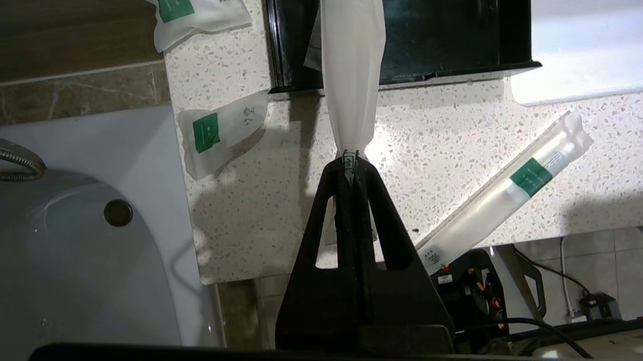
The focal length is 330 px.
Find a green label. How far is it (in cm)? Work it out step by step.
Pixel: (532, 176)
Opposite edges: (520, 187), (542, 167)
Span in pixels = √((542 − 520)² + (187 − 167)²) = 30 px
Actual span ≈ 2.8 cm
Distance = focal length × actual span ÷ span in pixels = 330 × 2.8 ÷ 30 = 30.8 cm
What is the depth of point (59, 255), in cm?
94.6
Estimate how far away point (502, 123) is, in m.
0.31
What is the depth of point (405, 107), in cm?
30.4
